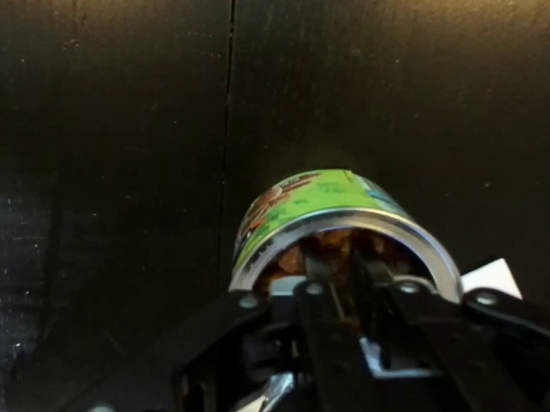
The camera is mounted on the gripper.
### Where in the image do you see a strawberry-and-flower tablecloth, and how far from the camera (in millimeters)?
no strawberry-and-flower tablecloth in this image

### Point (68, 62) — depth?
195 mm

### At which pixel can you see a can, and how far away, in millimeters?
(329, 192), 176 mm

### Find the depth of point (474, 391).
81 mm

